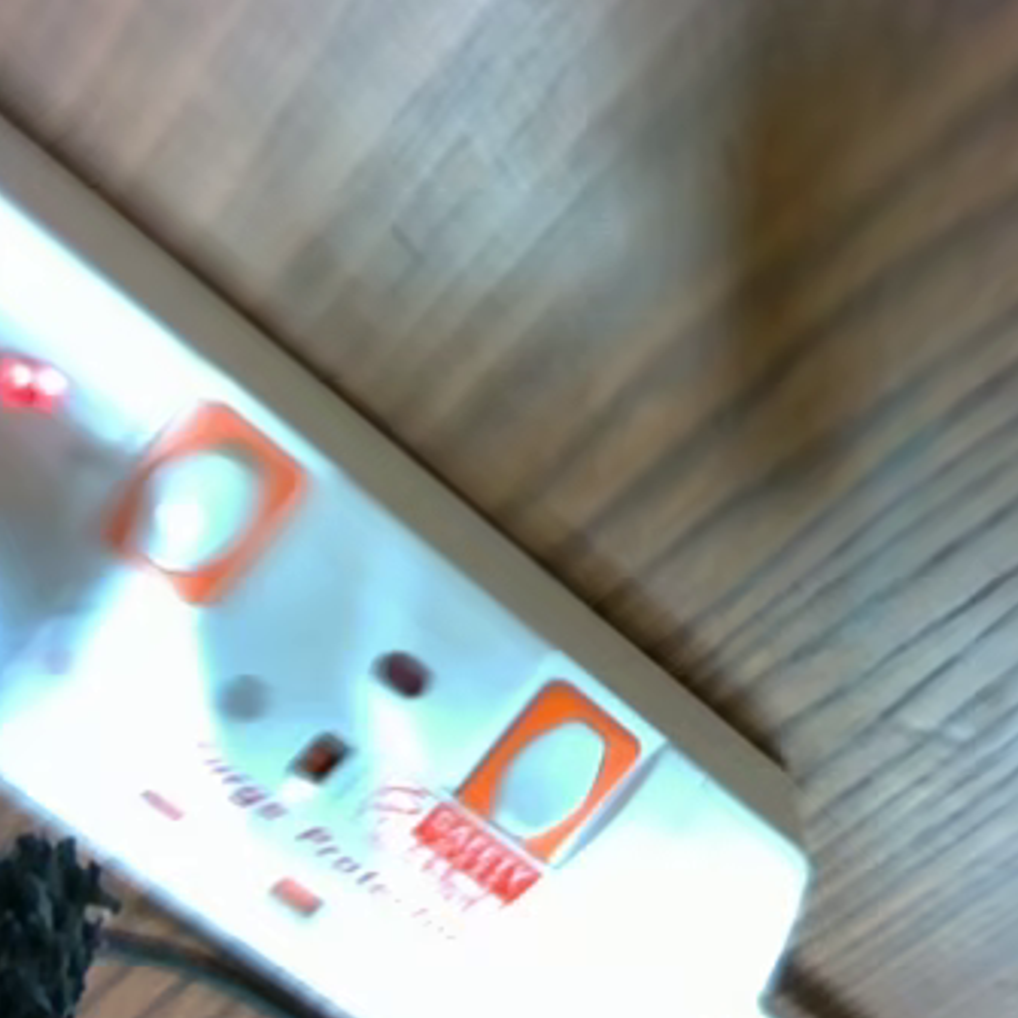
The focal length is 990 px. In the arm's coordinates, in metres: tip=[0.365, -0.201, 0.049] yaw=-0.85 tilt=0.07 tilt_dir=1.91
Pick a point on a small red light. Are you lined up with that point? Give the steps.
Small red light: at (28, 387)
Where the gripper would land: (597, 693)
Error right in the image: about -0.065 m
Error up in the image: about 0.041 m
Image right, in the arm's axes = (cos(yaw), sin(yaw)) = (cos(-0.85), sin(-0.85)) = (0.660, -0.751)
Image up, in the arm's axes = (-sin(yaw), cos(yaw)) = (0.751, 0.660)
Move = error right * image right + error up * image up = -0.065 * (0.660, -0.751) + 0.041 * (0.751, 0.660) = (-0.012, 0.076) m
Goal = tip + move = (0.365, -0.201) + (-0.012, 0.076) = (0.353, -0.125) m
Distance to move = sqrt((-0.012)^2 + 0.076^2) = 0.077 m
Lined up (within 0.02 m)? 0.077 >= 0.02, so no
